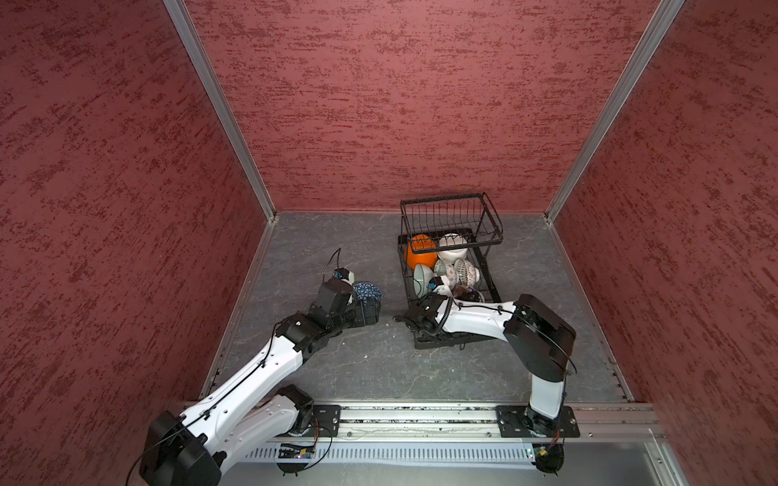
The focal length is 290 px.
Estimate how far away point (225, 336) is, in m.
0.950
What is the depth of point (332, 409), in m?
0.766
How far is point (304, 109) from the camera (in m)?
0.928
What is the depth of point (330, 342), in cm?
88.9
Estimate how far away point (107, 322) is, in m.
0.565
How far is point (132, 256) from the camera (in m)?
0.619
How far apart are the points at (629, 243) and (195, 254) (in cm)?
124.2
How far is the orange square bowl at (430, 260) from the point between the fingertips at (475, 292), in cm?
21.2
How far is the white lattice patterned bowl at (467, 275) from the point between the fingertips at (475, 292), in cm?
8.1
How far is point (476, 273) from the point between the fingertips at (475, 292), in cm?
11.0
